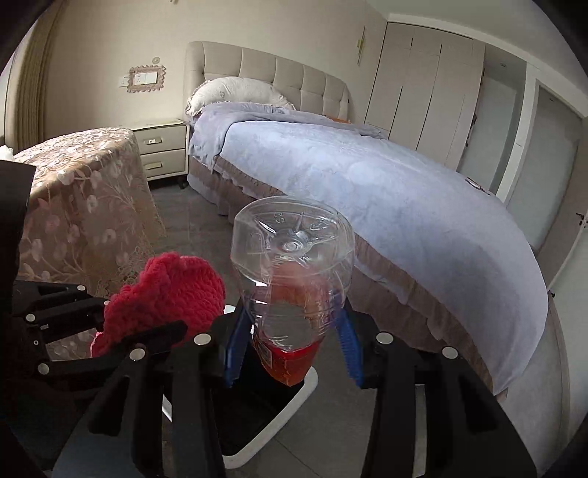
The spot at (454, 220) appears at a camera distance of 42.1 centimetres.
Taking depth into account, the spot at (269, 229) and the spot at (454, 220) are 49.9 centimetres apart.
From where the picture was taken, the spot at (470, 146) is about 247.2 centimetres away.
